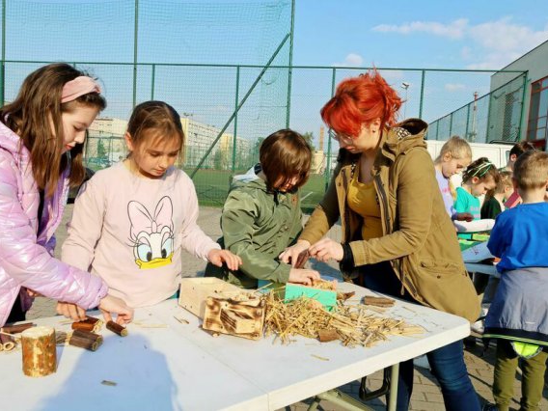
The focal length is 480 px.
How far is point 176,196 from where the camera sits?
7.18ft

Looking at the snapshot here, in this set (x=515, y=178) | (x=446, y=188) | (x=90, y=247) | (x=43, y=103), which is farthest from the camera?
(x=446, y=188)

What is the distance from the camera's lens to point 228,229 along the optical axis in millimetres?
2373

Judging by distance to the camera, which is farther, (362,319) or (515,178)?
(515,178)

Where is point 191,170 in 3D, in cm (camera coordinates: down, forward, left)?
(-89, 1207, 209)

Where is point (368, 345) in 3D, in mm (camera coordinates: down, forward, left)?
(471, 1597, -316)

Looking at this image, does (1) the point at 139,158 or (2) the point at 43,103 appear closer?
(2) the point at 43,103

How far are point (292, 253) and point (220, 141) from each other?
369 inches

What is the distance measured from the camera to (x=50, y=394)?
3.95ft

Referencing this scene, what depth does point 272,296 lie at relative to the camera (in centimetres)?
187

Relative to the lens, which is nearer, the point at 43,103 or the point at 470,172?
the point at 43,103

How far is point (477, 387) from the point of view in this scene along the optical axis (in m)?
3.54

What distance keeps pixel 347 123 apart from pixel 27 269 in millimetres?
1376

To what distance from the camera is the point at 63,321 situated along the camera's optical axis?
1.72m

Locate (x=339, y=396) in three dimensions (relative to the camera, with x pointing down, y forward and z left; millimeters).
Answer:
(832, 2076, -284)

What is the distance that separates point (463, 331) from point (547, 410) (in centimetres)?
199

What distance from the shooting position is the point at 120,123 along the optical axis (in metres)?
12.4

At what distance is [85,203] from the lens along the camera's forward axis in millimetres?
1996

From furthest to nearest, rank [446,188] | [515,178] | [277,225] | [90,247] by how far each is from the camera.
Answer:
[446,188]
[515,178]
[277,225]
[90,247]

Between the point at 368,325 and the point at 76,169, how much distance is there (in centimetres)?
131

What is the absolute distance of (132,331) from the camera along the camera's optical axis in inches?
65.1

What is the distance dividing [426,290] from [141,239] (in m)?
1.27

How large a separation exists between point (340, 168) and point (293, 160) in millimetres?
258
